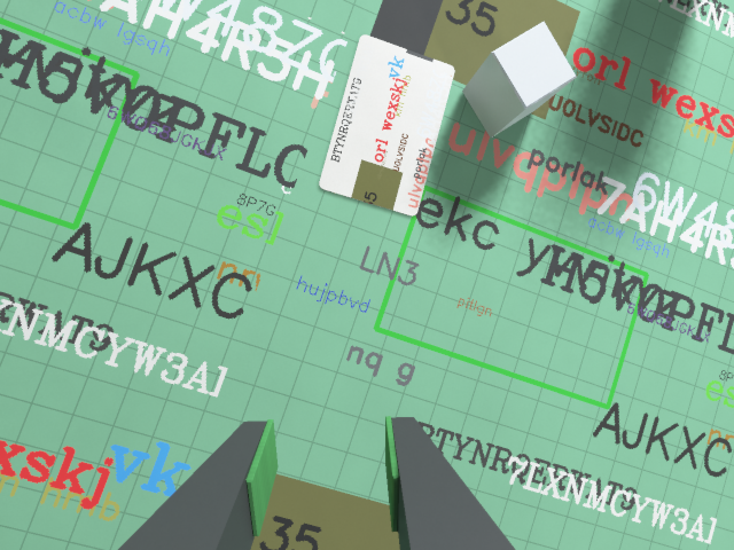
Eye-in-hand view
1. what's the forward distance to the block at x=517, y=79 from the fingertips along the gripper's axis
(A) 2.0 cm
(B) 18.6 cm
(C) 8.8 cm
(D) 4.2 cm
C
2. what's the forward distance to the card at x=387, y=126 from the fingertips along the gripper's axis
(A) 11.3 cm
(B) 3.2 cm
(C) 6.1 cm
A
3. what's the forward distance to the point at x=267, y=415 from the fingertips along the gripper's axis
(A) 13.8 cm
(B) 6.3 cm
B
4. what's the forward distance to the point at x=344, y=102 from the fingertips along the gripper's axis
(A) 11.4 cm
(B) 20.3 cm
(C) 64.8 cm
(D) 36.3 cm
A
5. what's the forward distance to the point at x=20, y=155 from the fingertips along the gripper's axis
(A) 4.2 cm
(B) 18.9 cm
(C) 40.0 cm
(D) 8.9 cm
D
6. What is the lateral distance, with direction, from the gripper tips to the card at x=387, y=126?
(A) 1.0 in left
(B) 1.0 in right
B
